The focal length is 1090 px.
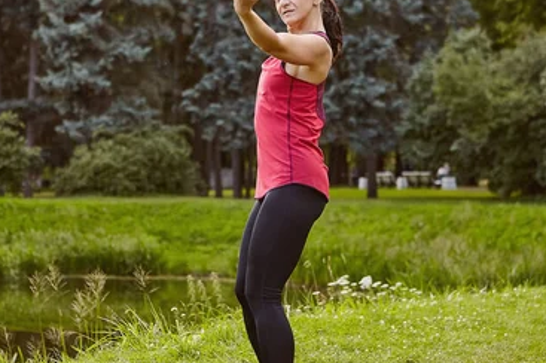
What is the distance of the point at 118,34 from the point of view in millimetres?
26178

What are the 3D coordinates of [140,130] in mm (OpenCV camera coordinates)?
(-3015, -1170, 24985)

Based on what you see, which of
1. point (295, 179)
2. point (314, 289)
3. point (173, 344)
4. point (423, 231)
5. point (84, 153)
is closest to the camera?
point (295, 179)

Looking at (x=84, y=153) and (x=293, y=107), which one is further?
(x=84, y=153)

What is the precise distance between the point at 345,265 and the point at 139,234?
4.58 meters

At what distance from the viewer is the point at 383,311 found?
892 centimetres

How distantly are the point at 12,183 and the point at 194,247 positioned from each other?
5.67 meters

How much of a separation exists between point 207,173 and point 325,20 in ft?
82.9

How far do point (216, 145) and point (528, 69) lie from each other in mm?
10261

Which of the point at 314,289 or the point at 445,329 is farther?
the point at 314,289

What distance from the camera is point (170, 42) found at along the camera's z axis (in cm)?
2861

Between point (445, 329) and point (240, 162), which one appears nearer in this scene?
point (445, 329)

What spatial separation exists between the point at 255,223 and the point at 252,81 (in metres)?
20.7

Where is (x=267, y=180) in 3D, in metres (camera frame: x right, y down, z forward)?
(-0.03, 0.00, 5.31)

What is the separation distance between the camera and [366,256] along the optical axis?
1567 centimetres

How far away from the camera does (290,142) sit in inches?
207

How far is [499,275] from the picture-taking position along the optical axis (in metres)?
13.7

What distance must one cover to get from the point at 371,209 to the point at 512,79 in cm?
606

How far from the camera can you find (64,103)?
85.3ft

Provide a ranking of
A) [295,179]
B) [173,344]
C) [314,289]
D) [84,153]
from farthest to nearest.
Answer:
[84,153] → [314,289] → [173,344] → [295,179]

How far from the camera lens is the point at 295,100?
5276 millimetres

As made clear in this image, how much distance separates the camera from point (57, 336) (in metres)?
8.88

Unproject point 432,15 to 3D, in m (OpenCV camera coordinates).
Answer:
(4.09, -4.26, 27.95)
